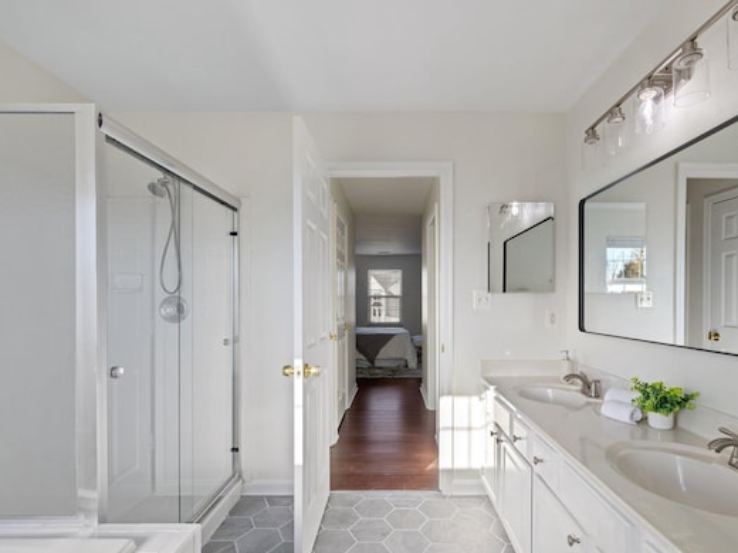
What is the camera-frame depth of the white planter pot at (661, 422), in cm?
139.6
